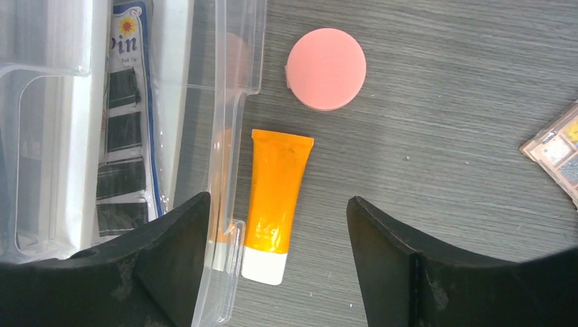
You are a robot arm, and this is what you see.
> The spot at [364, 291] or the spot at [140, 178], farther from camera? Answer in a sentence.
Of the spot at [364, 291] and the spot at [140, 178], the more distant from the viewpoint is the spot at [140, 178].
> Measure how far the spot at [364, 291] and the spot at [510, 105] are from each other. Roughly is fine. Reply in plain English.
Straight-line distance, the spot at [364, 291] to the spot at [510, 105]: 19 cm.
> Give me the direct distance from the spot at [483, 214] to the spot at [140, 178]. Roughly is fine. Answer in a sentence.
The distance from the spot at [483, 214] to the spot at [140, 178] is 25 cm.
